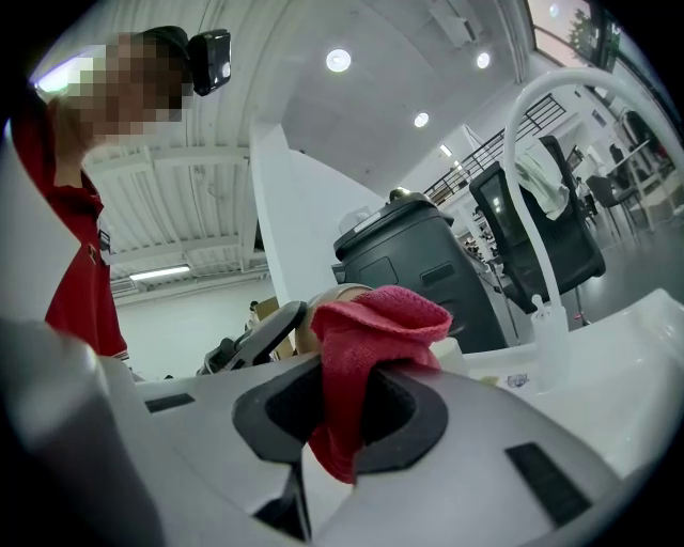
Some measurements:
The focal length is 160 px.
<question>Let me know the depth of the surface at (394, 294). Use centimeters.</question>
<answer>9.5</answer>
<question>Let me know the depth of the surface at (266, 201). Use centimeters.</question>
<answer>75.0</answer>
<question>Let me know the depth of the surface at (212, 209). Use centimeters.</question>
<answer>202.0</answer>
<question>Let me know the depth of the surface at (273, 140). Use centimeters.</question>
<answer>98.0</answer>
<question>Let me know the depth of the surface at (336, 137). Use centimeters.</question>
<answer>336.1</answer>
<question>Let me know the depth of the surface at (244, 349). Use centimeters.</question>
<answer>14.6</answer>
